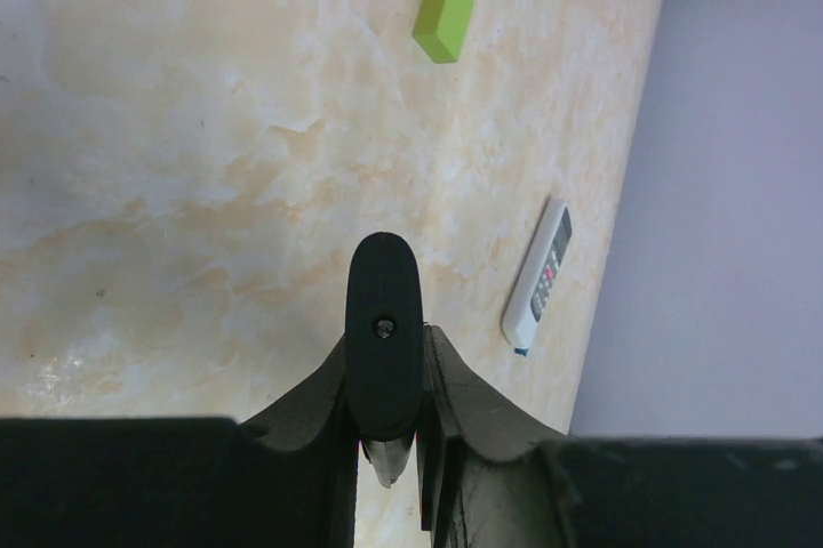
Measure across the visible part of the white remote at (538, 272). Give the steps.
True span: about 13.5 cm
Edges: (512, 344), (565, 202)
Apparent span = sqrt((565 - 512)^2 + (344 - 202)^2) = 152 px
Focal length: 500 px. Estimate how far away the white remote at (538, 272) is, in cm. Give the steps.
Distance = focal length * true span / apparent span = 500 * 13.5 / 152 = 44.4 cm
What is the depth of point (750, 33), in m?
0.69
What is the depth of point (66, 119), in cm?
12.3
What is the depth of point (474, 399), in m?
0.10
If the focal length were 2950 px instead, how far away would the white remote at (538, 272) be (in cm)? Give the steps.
Distance = focal length * true span / apparent span = 2950 * 13.5 / 152 = 262.0 cm
